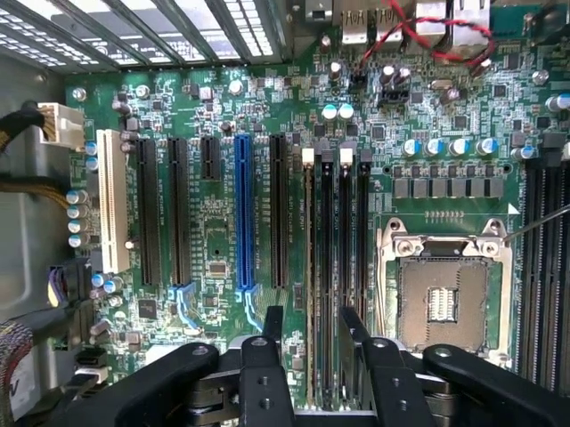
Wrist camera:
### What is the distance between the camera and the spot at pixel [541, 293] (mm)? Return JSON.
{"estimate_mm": 200}

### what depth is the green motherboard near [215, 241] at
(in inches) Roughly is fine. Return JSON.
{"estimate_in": 9}

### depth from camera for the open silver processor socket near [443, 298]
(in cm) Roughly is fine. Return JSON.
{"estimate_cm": 21}

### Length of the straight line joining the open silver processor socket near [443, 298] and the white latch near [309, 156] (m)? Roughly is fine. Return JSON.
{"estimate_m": 0.11}

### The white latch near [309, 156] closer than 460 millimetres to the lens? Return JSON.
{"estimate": true}

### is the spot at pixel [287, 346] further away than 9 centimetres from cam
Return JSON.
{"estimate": true}

